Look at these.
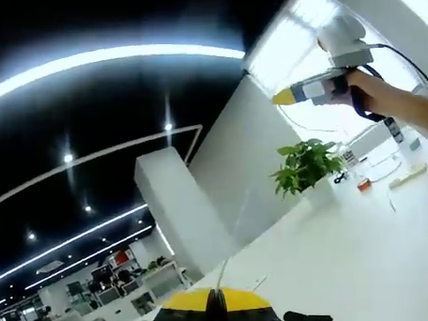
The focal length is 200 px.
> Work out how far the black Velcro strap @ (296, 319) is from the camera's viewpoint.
about 0.21 m
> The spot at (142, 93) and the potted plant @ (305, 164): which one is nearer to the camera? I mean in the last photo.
the potted plant @ (305, 164)
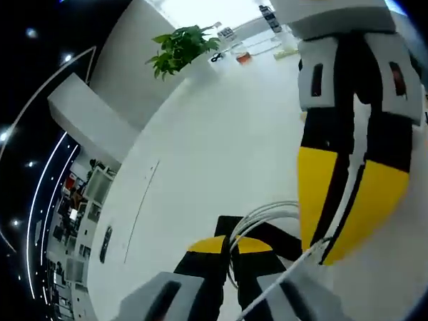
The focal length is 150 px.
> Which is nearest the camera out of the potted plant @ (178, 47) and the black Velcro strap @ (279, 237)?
the black Velcro strap
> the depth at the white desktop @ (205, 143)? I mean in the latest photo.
about 0.30 m
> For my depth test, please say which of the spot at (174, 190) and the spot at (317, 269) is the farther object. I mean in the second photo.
the spot at (174, 190)
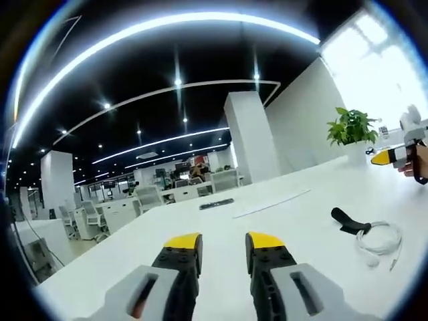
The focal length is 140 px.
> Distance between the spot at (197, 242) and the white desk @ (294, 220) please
about 0.23 m
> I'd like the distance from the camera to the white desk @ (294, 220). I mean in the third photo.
about 0.24 m
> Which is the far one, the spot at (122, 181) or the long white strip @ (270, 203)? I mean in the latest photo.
the spot at (122, 181)
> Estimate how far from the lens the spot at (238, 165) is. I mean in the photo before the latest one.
about 0.21 m
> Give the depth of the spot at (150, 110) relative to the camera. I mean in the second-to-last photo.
about 2.83 m
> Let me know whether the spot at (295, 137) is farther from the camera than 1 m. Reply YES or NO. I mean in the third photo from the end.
YES
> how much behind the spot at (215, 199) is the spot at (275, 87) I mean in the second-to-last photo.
about 0.08 m
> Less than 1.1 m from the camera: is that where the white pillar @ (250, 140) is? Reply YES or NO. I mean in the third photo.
NO
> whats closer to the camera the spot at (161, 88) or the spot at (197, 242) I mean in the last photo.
the spot at (197, 242)
